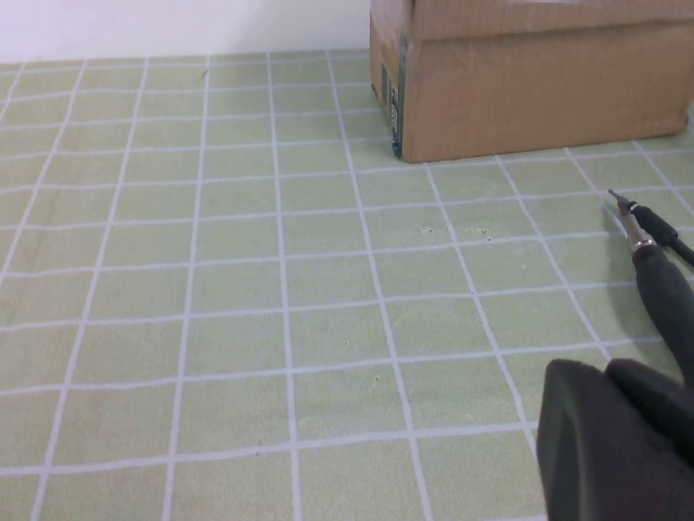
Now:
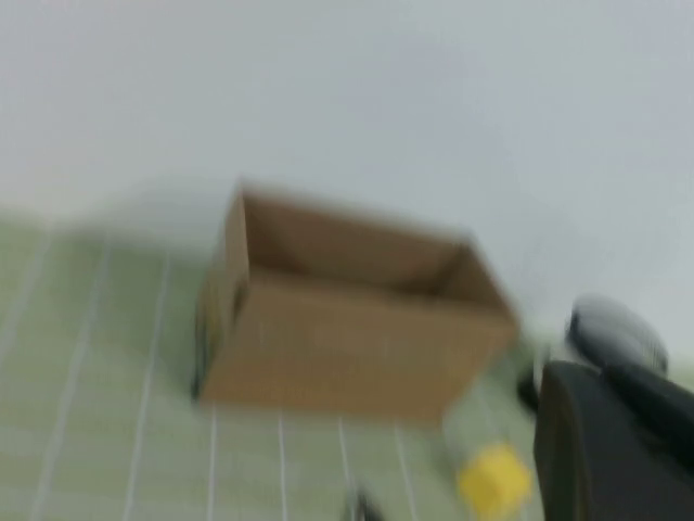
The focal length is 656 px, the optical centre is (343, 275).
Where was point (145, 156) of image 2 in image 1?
out of view
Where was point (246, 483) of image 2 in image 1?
[483, 213]
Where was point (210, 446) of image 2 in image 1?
[432, 191]
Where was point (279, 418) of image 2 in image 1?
[496, 158]
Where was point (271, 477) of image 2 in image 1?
[508, 204]
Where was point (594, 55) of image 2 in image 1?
out of view
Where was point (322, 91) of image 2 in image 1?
out of view
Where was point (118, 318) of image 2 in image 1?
[300, 113]
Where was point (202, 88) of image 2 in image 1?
out of view
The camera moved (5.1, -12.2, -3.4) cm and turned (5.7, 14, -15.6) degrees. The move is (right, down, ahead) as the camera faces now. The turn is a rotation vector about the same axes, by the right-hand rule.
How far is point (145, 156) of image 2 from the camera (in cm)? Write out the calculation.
Match in image 1: out of view, so can't triangulate
Depth ~ 53.6 cm
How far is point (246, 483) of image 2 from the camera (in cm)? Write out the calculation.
Match in image 1: (483, 213)
Lens distortion: small
With the camera's turn undone = (483, 213) rotated by (-5.7, -14, 15.6) degrees = (325, 296)
Shift in y = 296 - 483 = -187 px
Pixels from centre = 296 - 275 = 21 px
Depth = (focal length * move down - pixels from centre * move ahead) / shift = (656 * (-12.2) - 21 * (-3.4)) / (-187) = (-8003.2 - (-71.4)) / (-187) = -7931.8 / (-187) = 42.4 cm
